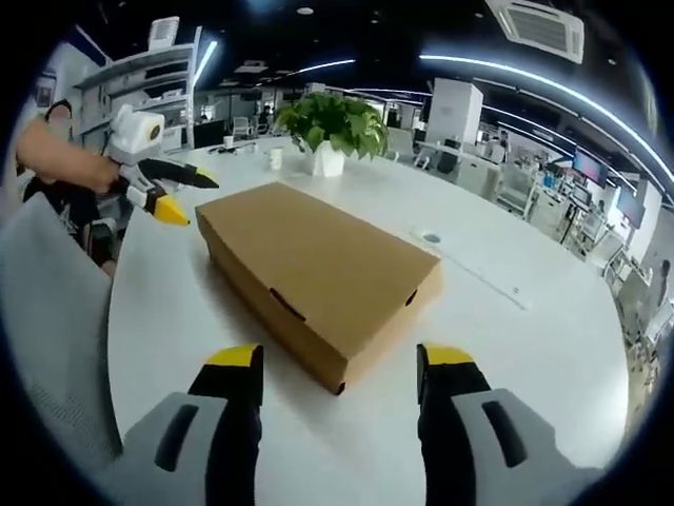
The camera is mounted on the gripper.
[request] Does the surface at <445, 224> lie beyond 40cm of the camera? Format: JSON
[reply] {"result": true}
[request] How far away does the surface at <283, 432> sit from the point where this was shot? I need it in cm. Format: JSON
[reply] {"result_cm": 13.9}
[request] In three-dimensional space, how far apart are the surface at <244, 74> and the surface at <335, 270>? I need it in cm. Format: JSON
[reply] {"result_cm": 732.0}
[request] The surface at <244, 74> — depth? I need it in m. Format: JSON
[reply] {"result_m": 4.585}
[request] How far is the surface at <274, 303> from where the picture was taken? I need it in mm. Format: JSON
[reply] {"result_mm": 168}
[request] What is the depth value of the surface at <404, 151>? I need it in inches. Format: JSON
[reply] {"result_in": 113.3}
